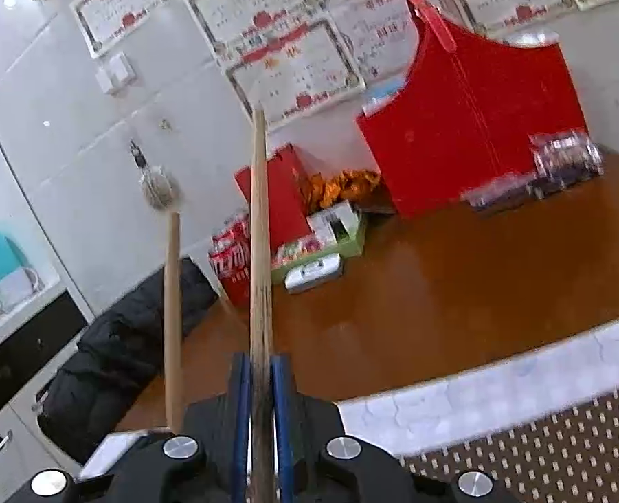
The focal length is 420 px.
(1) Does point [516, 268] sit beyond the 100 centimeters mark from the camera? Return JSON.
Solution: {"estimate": false}
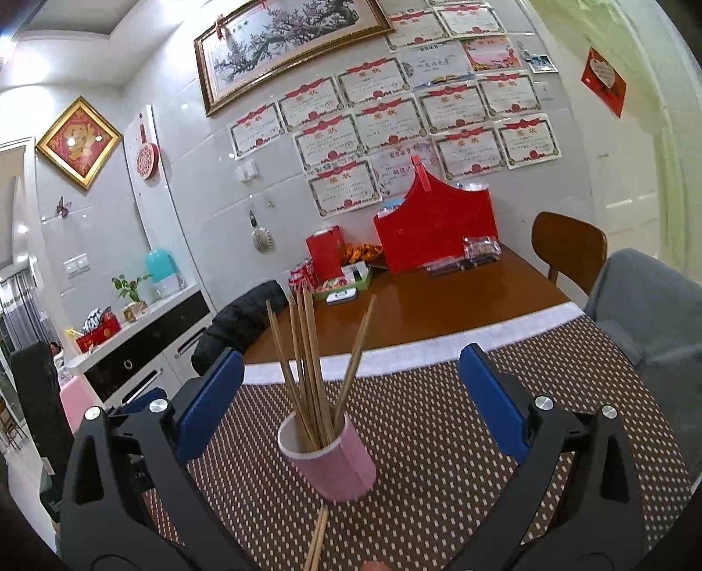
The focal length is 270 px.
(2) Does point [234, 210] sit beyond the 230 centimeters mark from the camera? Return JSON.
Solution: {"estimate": false}
